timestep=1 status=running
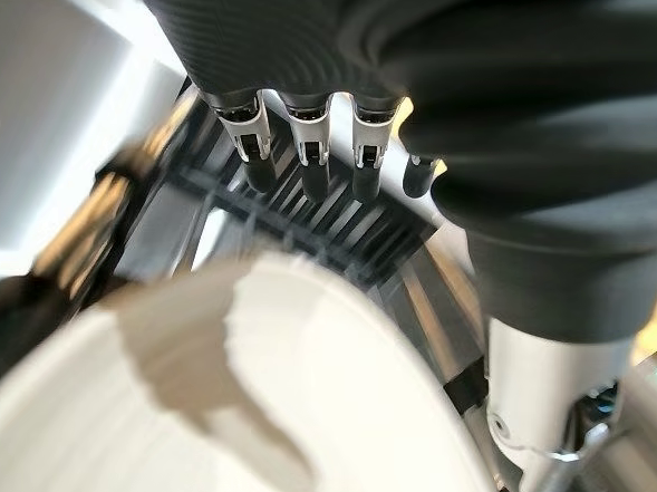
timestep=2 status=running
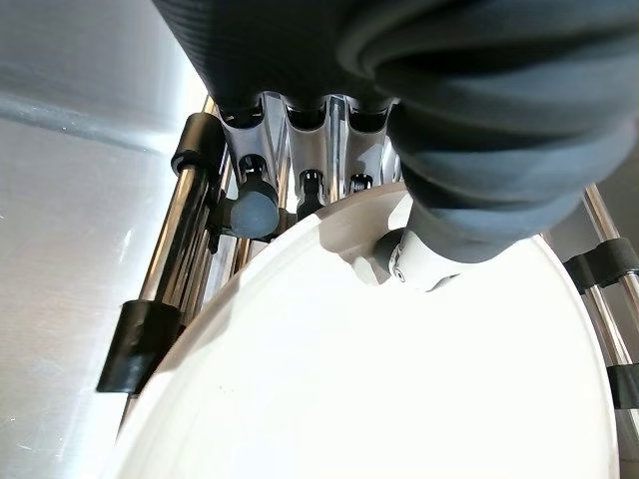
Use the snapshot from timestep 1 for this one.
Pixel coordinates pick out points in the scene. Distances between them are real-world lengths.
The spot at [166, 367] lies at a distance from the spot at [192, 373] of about 1 centimetre.
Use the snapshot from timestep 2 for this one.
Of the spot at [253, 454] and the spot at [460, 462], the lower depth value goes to the spot at [253, 454].
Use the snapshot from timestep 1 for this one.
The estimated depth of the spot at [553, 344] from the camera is 7 centimetres.
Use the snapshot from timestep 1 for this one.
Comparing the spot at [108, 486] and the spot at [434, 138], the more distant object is the spot at [108, 486].
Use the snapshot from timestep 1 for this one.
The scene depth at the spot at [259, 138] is 15 centimetres.
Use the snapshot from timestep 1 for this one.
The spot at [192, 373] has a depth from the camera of 13 centimetres.
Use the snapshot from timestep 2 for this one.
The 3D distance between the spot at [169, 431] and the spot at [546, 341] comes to 16 centimetres.
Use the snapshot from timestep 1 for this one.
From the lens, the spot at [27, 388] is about 10 centimetres away.
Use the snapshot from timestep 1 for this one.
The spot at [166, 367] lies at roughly 12 centimetres from the camera.
